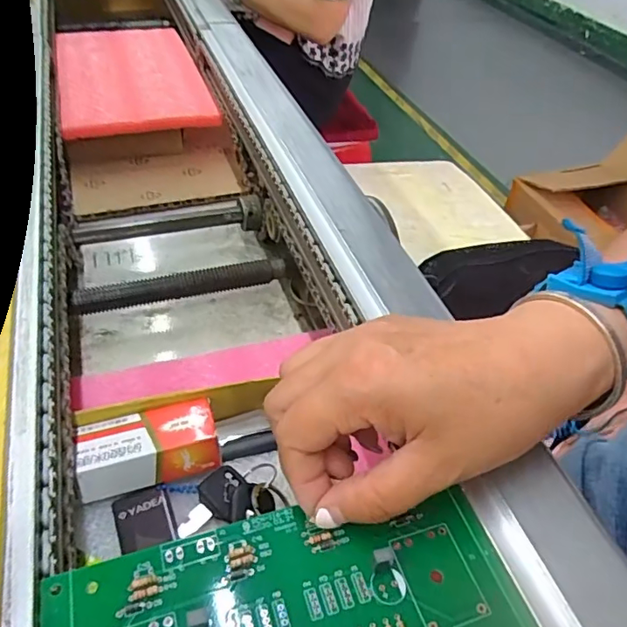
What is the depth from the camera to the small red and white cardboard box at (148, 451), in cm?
31.0
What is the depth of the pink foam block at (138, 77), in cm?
65.2
